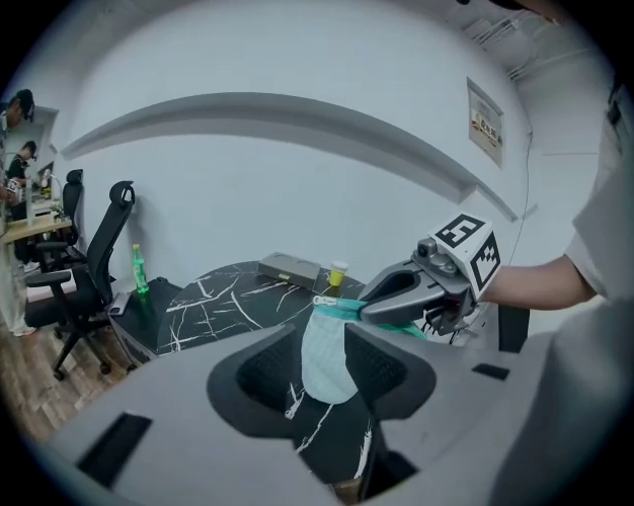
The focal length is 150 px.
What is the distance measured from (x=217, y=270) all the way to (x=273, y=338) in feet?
1.86

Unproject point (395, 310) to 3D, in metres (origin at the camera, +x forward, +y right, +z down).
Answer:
(0.154, 0.088, 0.064)

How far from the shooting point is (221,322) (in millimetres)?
313

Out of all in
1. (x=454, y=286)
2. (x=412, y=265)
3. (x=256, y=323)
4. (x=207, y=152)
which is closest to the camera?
(x=454, y=286)

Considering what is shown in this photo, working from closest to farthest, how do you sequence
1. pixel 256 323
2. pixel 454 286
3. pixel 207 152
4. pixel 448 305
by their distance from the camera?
pixel 454 286
pixel 448 305
pixel 256 323
pixel 207 152

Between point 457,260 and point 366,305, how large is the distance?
0.12 meters

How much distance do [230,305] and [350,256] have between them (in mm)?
613

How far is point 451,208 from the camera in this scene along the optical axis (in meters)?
0.76

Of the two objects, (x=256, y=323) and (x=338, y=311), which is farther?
(x=256, y=323)

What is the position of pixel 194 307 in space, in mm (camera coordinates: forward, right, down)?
(323, -316, 141)

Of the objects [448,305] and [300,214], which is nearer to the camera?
[448,305]

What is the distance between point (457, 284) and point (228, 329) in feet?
1.38

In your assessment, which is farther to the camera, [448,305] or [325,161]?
[325,161]

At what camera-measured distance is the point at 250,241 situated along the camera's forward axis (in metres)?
0.77

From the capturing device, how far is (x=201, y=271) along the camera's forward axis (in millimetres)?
807

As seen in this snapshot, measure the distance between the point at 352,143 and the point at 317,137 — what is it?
180 millimetres

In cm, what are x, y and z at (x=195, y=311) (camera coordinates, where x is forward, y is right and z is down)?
(31.3, -30.5, 14.7)

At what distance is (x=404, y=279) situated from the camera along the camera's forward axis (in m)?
0.20

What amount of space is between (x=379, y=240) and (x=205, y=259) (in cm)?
100.2

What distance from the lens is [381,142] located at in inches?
26.11

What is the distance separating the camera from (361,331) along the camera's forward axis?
83 millimetres

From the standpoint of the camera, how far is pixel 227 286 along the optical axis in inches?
17.75

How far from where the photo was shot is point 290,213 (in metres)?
0.74
